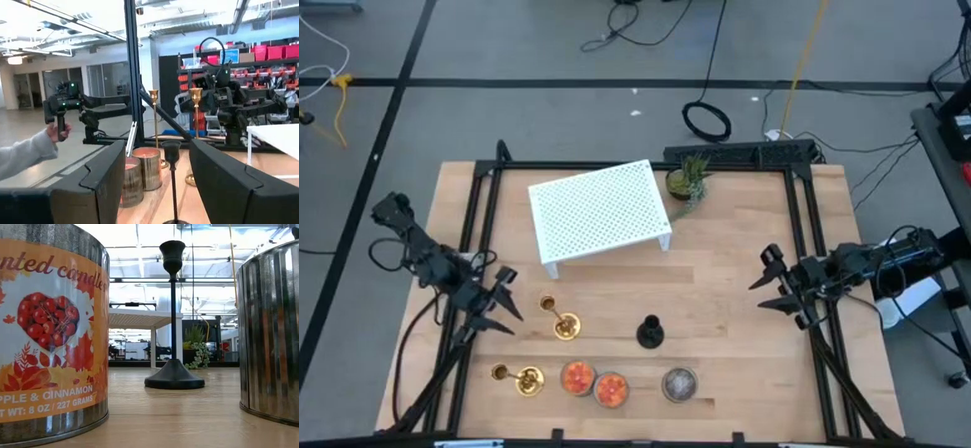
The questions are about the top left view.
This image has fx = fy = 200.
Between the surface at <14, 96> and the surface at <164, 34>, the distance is 4.2 metres.
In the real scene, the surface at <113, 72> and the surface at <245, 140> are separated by 4.6 metres, point to point.
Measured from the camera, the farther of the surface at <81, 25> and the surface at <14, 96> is the surface at <14, 96>.
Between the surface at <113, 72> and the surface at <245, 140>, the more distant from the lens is the surface at <113, 72>.
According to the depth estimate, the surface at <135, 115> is 0.8 metres from the camera.
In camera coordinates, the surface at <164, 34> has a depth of 4.9 metres.
